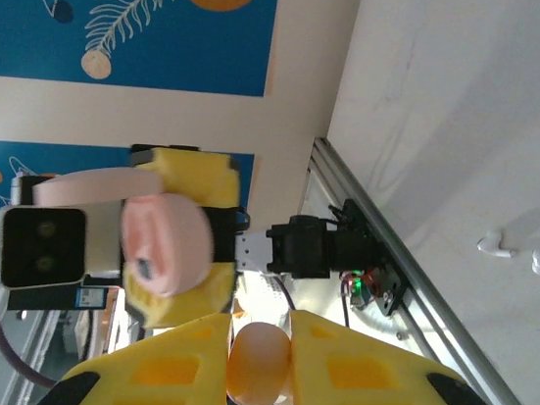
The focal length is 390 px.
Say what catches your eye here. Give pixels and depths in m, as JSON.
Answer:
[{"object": "brown egg", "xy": [258, 362], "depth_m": 0.078}]

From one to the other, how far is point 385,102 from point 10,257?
49.6 cm

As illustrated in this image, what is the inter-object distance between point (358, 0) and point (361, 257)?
45.6 centimetres

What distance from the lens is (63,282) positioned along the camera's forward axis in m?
0.201

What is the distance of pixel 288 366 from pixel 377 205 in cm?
50.8

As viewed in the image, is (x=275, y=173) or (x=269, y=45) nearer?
(x=269, y=45)

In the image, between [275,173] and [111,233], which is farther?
[275,173]

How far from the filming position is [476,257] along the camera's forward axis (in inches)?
14.98

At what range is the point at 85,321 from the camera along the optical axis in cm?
531.5

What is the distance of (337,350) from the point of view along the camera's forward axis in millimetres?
72

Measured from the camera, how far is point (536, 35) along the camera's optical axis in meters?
0.320

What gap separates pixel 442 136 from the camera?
43.1cm

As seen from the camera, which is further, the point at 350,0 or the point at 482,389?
the point at 350,0

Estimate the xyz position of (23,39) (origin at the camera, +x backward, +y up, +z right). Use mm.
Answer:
(-614, 273, -414)

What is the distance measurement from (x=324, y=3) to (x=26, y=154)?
0.627 metres

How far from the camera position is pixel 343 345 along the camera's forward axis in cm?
7.4

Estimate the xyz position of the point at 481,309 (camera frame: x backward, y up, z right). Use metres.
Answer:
(-0.374, -0.101, 0.201)

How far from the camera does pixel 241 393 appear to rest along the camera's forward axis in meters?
0.079
